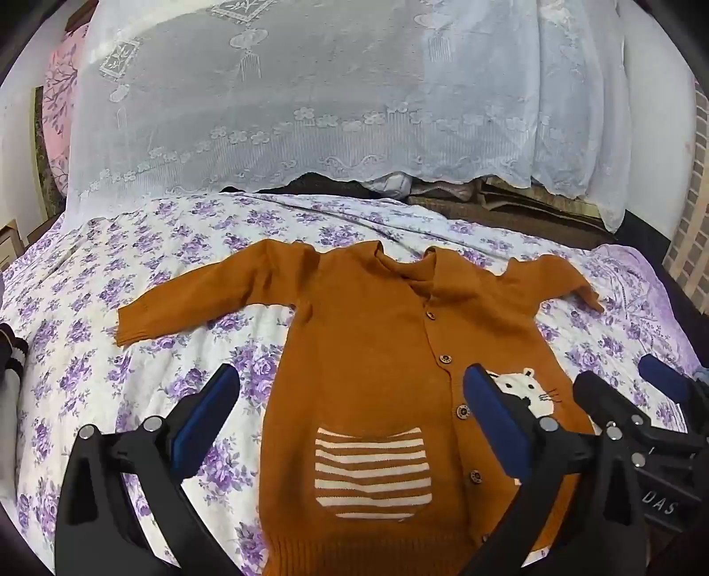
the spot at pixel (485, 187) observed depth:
0.592 m
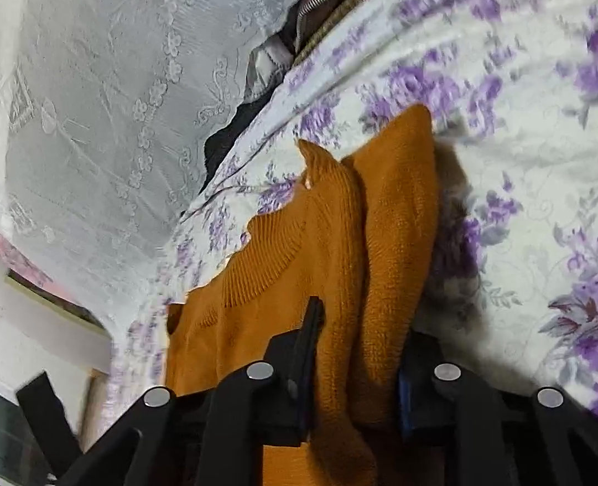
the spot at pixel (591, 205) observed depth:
0.065 m
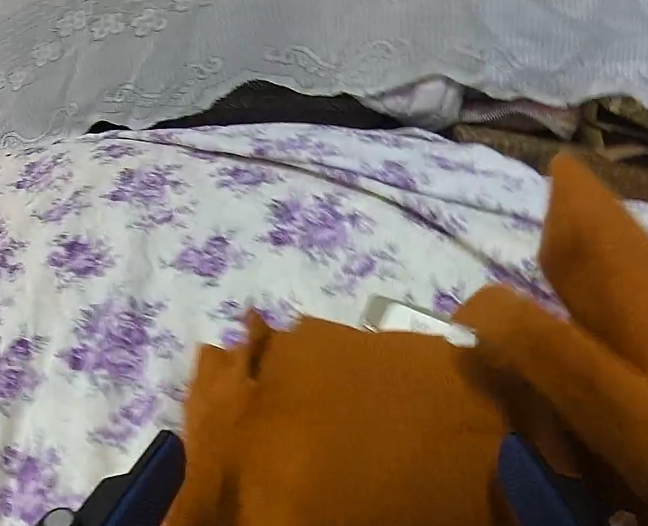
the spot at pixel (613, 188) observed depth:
0.420 m
